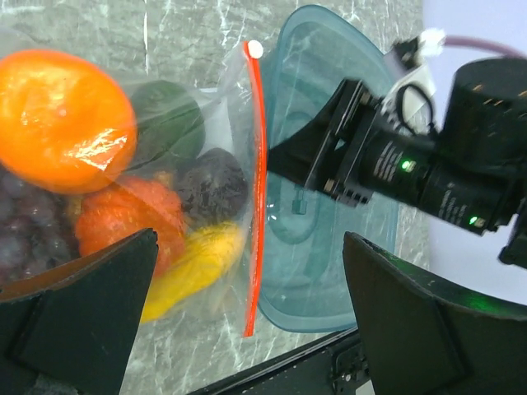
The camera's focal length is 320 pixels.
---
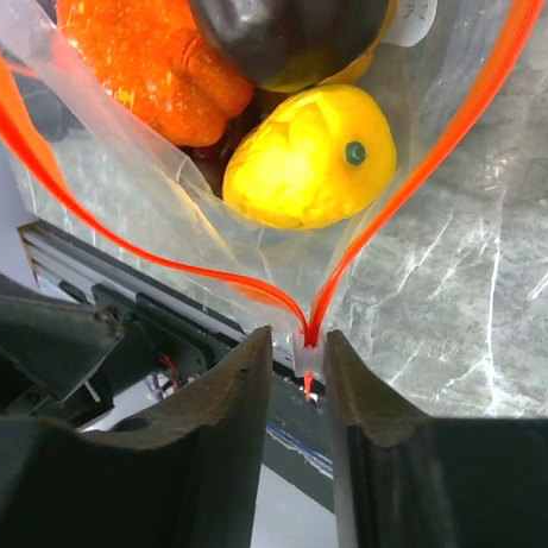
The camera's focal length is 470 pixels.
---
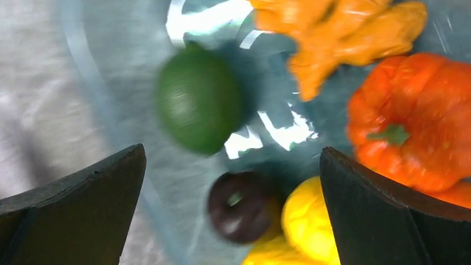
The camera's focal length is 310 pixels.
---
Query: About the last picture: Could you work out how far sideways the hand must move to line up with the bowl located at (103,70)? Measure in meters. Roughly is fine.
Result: left by 0.14
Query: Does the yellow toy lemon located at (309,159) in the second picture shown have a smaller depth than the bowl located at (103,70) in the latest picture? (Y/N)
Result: Y
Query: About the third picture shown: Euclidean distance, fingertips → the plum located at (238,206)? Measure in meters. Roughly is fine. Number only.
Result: 0.09
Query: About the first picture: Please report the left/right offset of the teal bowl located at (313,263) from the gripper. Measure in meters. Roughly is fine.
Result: right by 0.08
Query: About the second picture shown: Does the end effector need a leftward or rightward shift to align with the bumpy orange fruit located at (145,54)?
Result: left
